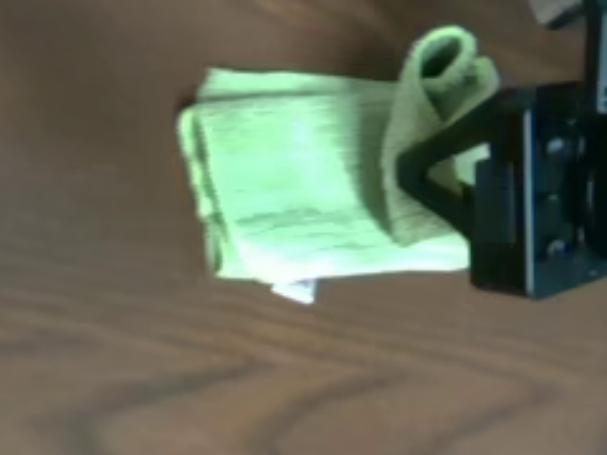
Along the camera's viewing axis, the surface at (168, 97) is 15.9in out.
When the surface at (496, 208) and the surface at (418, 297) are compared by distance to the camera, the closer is the surface at (496, 208).
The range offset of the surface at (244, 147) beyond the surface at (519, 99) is 5.2in.
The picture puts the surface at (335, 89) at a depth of 17.7in.
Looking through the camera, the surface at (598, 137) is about 11.3in away.
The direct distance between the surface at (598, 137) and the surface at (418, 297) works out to 7.6in.
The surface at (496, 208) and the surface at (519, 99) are 1.4in apart.
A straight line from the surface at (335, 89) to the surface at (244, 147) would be 2.7in long.
